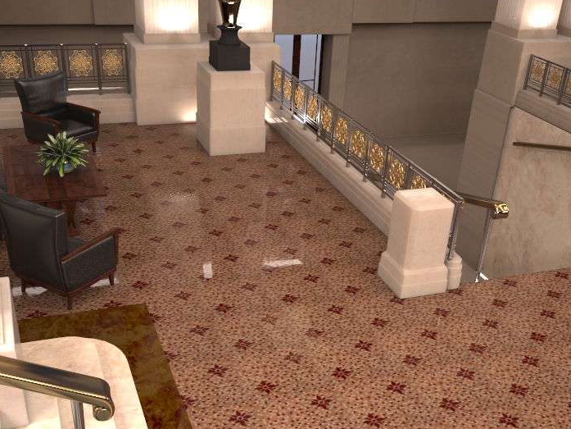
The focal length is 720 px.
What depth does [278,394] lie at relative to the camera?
477cm

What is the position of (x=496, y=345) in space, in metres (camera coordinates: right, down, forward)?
(1.62, 1.00, 5.45)

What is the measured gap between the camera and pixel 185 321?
5553 mm

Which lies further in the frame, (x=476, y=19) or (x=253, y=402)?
(x=476, y=19)

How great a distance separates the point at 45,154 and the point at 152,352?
9.13 feet

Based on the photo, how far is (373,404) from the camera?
4718mm

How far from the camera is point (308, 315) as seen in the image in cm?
573

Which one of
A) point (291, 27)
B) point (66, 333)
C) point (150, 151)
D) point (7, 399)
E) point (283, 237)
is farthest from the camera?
point (291, 27)

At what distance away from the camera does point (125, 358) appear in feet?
16.6

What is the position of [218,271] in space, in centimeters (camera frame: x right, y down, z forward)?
(-59, 50, 632)

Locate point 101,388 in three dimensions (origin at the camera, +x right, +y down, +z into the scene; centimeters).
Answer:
(-87, 82, 335)

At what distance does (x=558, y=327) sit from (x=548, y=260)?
5.80 meters

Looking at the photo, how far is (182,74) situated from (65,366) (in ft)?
19.2

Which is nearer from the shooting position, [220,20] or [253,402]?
[253,402]

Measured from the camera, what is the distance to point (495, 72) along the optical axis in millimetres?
12194

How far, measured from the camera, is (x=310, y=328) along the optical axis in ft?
18.2

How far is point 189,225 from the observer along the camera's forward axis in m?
7.14

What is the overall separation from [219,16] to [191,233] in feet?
13.8

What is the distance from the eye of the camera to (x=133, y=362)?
5045 mm

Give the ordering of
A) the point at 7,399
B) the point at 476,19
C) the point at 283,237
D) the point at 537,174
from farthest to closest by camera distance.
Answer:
1. the point at 476,19
2. the point at 537,174
3. the point at 283,237
4. the point at 7,399

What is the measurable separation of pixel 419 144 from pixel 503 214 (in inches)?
539

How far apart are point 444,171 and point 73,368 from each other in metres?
14.1

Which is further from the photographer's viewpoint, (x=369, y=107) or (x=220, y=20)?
(x=369, y=107)
